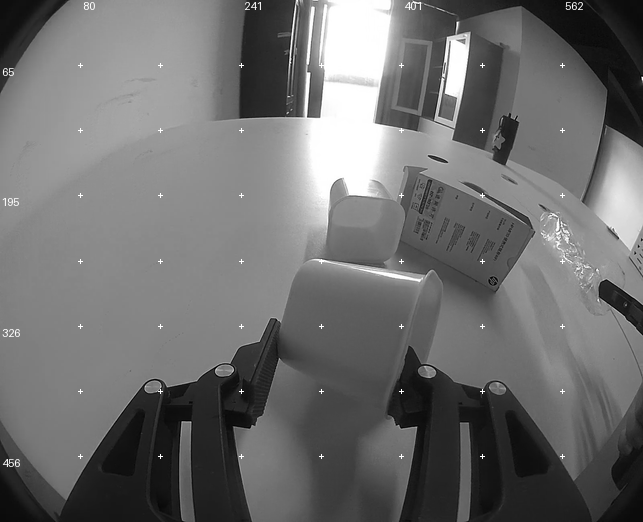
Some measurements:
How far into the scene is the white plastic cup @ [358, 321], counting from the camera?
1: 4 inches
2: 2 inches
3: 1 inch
1
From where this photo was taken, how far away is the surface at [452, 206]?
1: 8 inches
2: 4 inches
1
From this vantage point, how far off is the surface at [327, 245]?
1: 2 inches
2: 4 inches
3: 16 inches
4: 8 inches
4
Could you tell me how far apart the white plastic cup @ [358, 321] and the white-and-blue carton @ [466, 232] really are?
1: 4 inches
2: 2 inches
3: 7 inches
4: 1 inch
3
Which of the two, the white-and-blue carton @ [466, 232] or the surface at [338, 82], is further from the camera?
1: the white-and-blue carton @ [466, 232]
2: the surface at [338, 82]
2
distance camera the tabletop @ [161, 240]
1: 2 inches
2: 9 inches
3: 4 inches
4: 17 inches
2
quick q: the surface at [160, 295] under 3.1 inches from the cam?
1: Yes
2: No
2
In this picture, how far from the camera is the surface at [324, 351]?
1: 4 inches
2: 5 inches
1
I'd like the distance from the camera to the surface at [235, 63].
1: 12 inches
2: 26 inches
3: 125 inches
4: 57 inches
4
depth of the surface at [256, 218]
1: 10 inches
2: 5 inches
1
